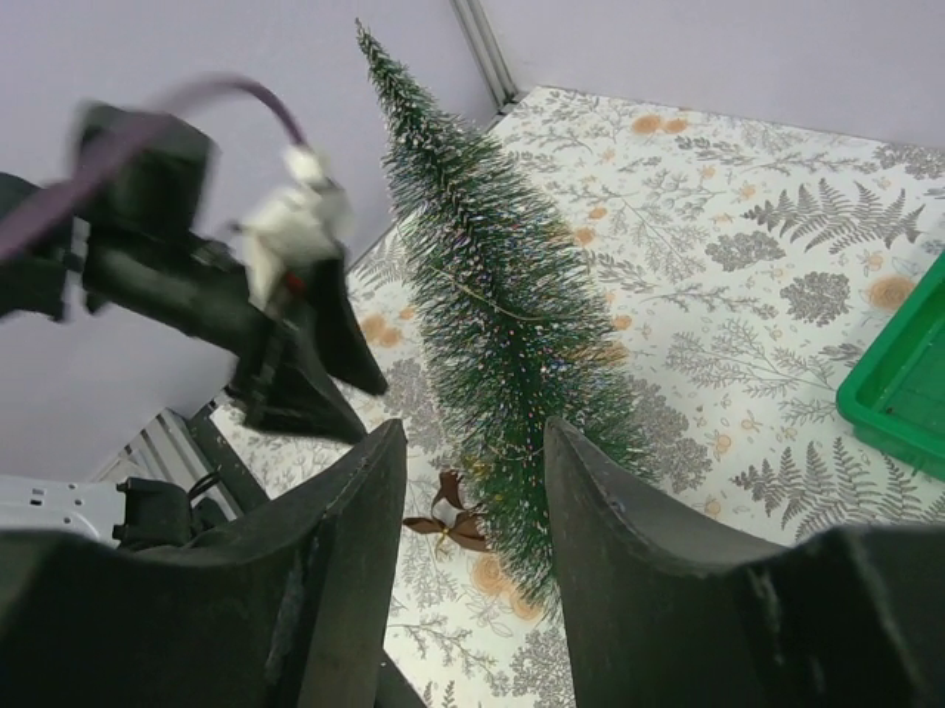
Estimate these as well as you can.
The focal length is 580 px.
Which would a lidar pulse from the camera bounce back from sooner: the brown bow @ [464, 531] or the tree @ [520, 347]? Answer in JSON. -> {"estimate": "the tree"}
If you read the image row by row starting at the top edge, which of the brown bow @ [464, 531] or the tree @ [520, 347] comes up first? Answer in JSON. -> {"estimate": "the tree"}
If the picture were flipped upside down, would the tree @ [520, 347] be below the brown bow @ [464, 531]? Answer in JSON. -> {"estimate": "yes"}
